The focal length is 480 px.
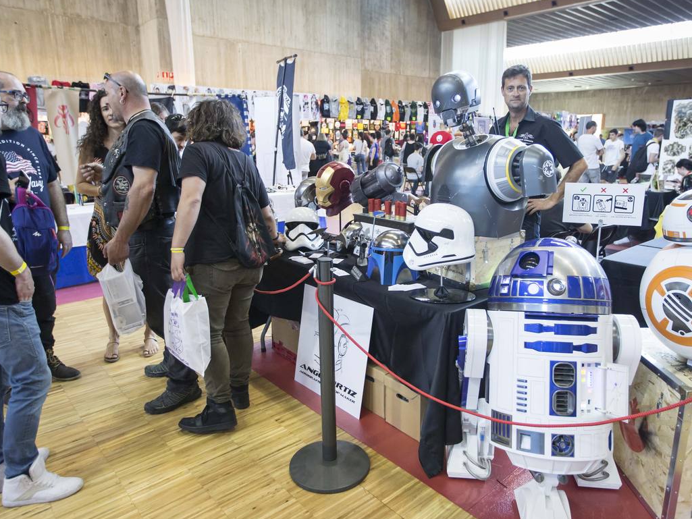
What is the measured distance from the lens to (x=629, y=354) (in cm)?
169

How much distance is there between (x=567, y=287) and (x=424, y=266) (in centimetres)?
58

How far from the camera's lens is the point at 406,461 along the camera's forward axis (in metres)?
2.29

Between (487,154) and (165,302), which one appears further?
(165,302)

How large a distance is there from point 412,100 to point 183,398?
1174 cm

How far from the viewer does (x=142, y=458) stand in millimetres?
2418

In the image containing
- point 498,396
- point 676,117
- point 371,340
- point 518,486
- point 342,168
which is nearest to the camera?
point 498,396

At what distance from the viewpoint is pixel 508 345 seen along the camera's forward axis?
1685 mm

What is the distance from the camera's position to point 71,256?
5380mm

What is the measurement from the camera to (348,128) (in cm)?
1016

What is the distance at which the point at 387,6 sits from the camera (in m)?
12.1

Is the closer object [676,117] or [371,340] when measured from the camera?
[371,340]

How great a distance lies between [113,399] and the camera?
9.81ft

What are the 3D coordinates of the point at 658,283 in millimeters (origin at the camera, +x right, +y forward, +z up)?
(1157, 1714, -90)

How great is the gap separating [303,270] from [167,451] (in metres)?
1.18

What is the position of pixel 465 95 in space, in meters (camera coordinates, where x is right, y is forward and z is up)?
(0.60, 2.37, 0.82)

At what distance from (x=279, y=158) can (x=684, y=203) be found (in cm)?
568

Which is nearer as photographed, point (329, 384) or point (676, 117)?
point (329, 384)

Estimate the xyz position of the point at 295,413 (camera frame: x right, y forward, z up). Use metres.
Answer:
(-0.29, 2.77, -0.88)

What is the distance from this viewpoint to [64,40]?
809 cm

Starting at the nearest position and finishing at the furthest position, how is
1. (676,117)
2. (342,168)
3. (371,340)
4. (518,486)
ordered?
1. (518,486)
2. (371,340)
3. (342,168)
4. (676,117)

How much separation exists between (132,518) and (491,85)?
13.1m

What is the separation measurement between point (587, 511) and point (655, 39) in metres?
16.7
